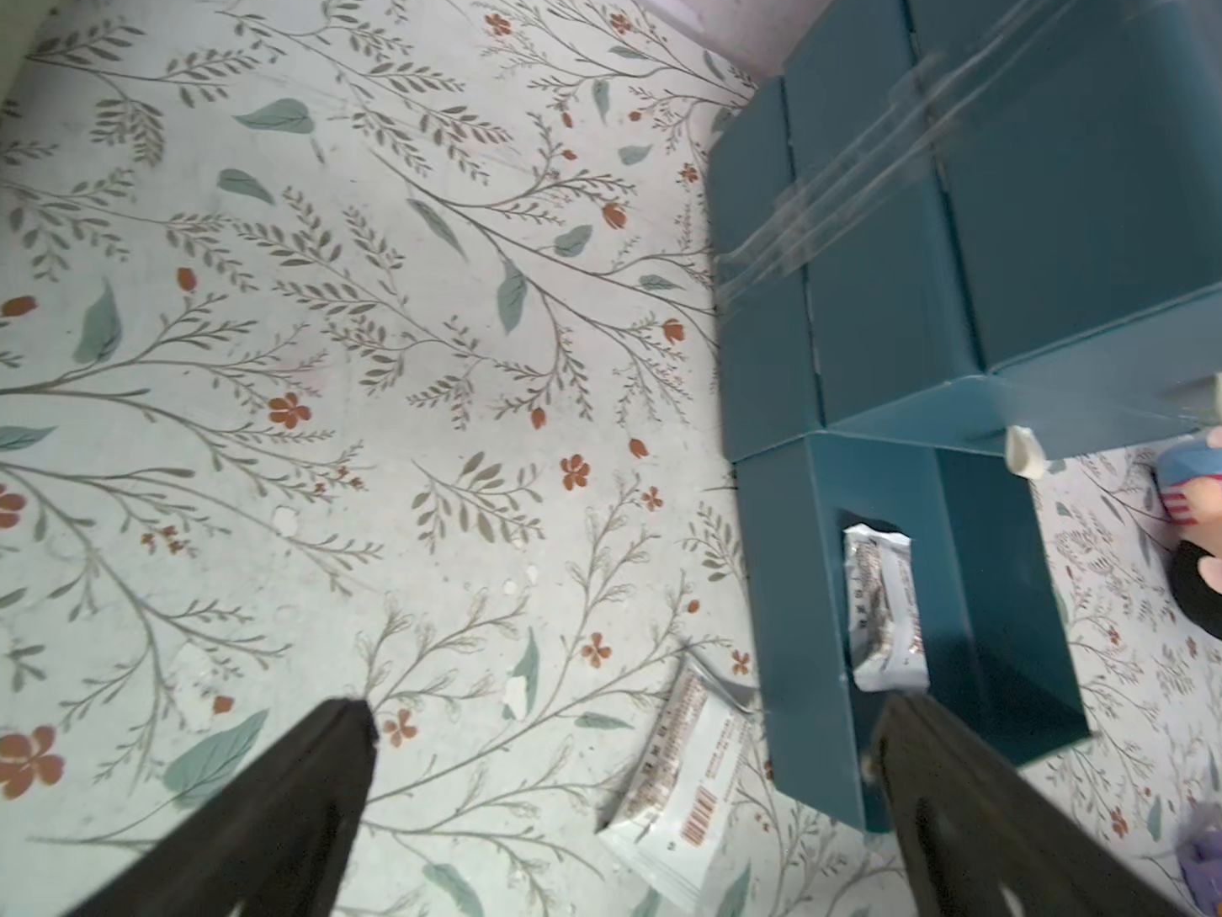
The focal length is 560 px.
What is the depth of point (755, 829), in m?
0.28
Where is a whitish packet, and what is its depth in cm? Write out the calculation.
Location: (666, 830)
Edges: (640, 760), (729, 804)
Apparent span = √((729 − 640)² + (804 − 760)²) = 99 px
Physical span ≈ 4.5 cm
Depth = focal length × physical span ÷ apparent span = 560 × 4.5 ÷ 99 = 25.5 cm
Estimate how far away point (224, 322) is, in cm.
23.2
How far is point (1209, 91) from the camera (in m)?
0.16
